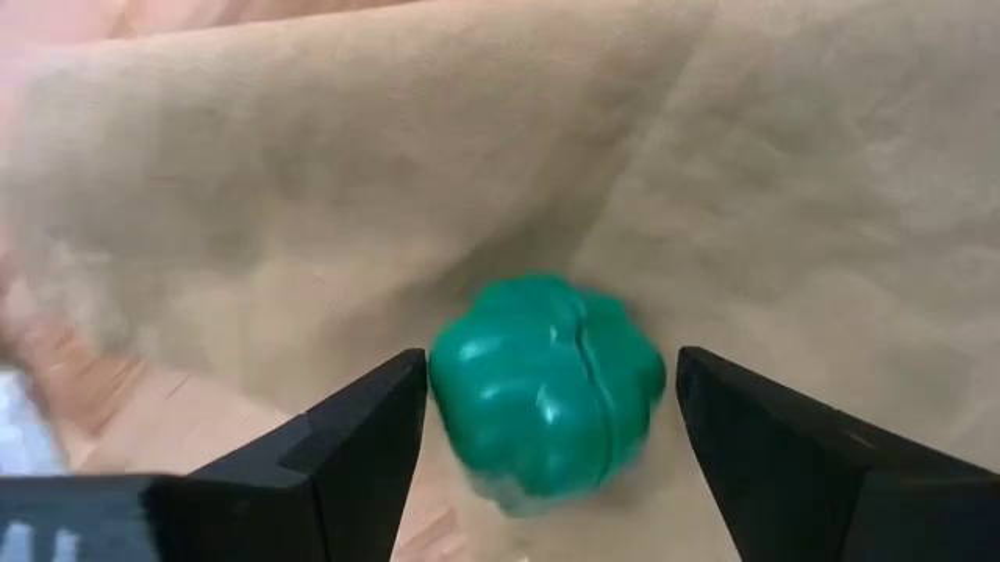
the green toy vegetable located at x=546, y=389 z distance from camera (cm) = 9
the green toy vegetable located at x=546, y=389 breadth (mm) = 45
